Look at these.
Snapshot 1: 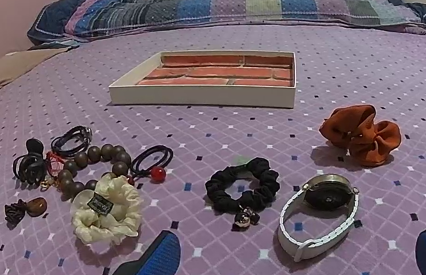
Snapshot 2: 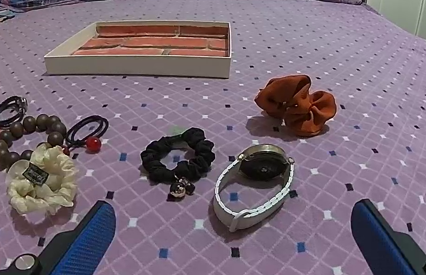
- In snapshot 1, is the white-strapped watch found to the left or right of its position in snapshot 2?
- Right
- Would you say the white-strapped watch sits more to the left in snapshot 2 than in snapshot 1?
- Yes
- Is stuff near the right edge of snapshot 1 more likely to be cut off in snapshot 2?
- No
